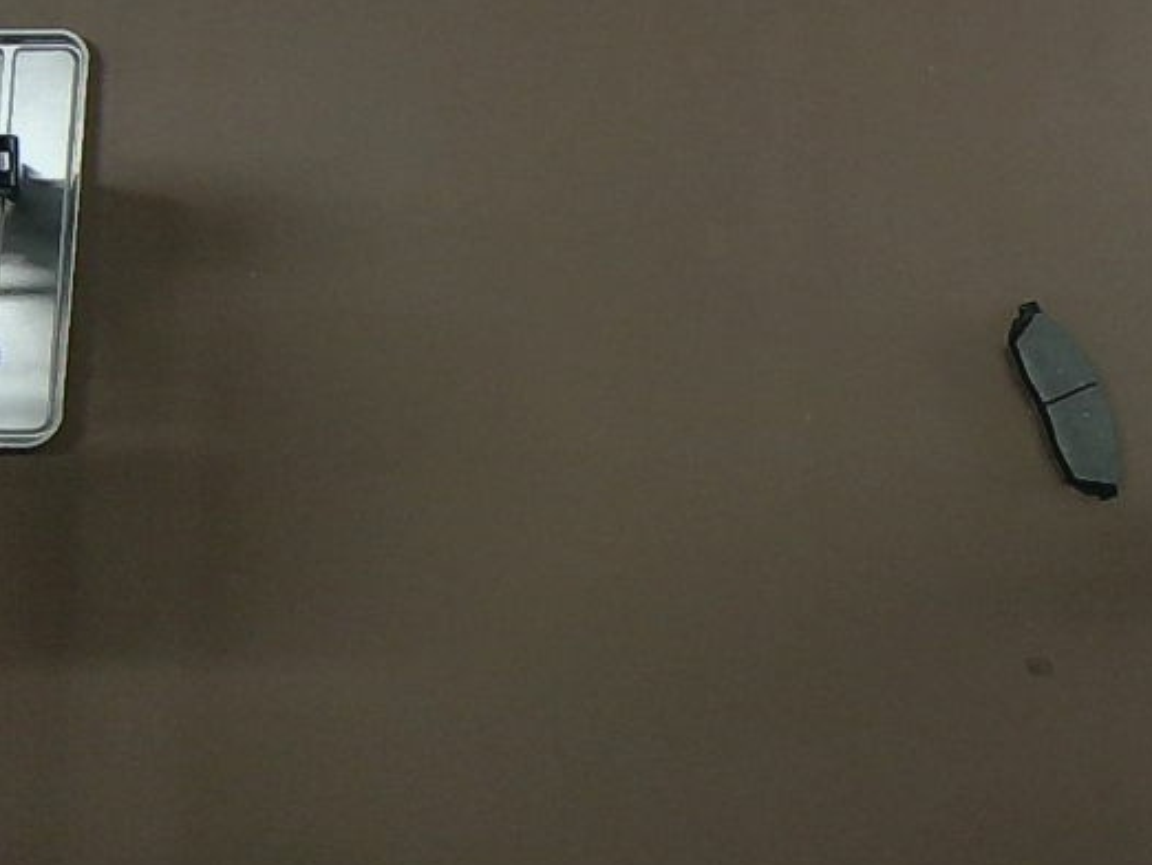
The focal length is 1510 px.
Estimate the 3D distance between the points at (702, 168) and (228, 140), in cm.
27.9
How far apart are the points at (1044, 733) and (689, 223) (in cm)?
35.2
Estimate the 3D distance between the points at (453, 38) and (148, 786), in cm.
45.1
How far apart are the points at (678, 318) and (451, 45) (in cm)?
21.1
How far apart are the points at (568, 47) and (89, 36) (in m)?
0.281
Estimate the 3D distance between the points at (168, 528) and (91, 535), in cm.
4.2
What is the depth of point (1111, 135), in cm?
89.2
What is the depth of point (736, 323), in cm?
87.3
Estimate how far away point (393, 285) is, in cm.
87.7
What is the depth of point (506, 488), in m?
0.858
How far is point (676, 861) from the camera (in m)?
0.831
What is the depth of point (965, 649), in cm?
85.1
